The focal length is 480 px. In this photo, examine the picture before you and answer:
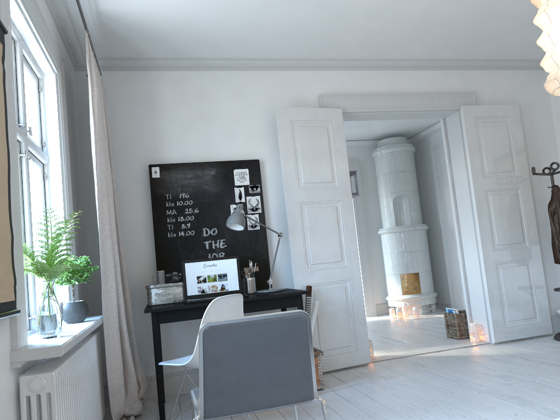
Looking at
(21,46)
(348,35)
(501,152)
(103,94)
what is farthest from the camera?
(501,152)

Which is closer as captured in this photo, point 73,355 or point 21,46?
point 73,355

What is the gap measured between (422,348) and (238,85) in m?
3.10

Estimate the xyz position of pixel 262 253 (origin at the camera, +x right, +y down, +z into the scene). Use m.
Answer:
(-0.15, 0.30, 4.21)

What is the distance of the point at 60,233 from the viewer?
7.13ft

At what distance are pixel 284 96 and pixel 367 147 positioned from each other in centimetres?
376

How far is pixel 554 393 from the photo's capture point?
3.04 meters

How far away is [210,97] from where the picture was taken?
4317 mm

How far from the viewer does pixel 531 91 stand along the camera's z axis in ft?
16.9

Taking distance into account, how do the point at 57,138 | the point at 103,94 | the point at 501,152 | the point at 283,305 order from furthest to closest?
the point at 501,152 > the point at 103,94 > the point at 283,305 > the point at 57,138

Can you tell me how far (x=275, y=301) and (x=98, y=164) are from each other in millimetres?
1535

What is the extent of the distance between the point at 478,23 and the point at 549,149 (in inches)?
70.5

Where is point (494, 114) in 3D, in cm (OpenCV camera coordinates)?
(217, -106, 490)

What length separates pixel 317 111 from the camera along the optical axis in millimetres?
4415

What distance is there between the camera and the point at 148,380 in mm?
3912

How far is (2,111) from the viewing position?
1.83 meters

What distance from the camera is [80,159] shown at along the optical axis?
157 inches

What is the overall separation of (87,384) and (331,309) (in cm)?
219

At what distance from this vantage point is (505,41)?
4.53 meters

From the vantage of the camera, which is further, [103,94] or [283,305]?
[103,94]

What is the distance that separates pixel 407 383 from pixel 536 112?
3315 mm

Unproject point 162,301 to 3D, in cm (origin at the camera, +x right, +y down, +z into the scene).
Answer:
(-89, 63, 367)

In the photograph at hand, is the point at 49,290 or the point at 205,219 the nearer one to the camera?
the point at 49,290
